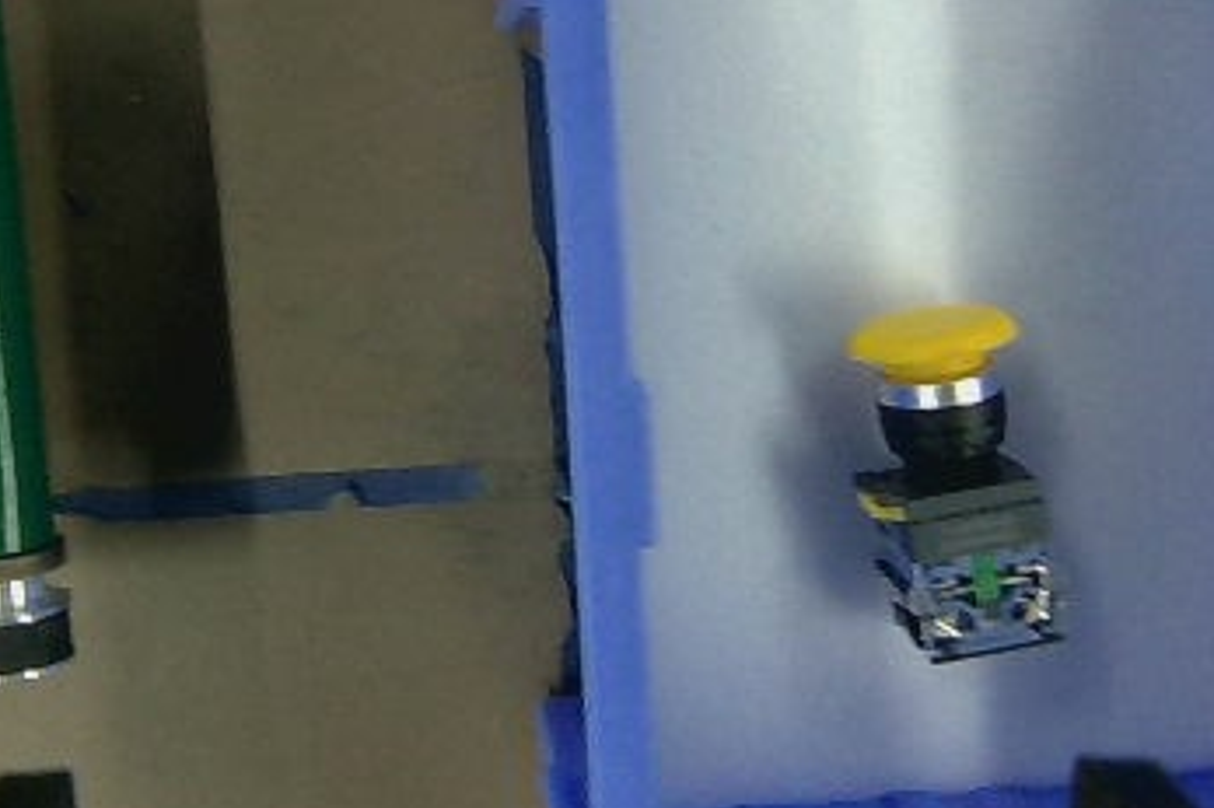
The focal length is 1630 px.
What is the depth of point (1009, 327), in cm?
37.6
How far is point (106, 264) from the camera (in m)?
0.427
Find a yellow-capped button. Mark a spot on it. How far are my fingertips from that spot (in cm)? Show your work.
Where the fingertips would meet: at (564, 802), depth ~ 16.0 cm
Yellow-capped button: at (939, 341), depth ~ 37.6 cm
Forward = object depth - fingertip depth = 37.6 - 16.0 = 21.6 cm
Right of the fingertips ~ 10.3 cm
Down from the fingertips ~ -2.9 cm
Total distance = sqrt(forward**2 + right**2 + down**2) = sqrt(21.6**2 + 10.3**2 + (-2.9)**2) = 24.1 cm
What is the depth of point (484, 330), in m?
0.430
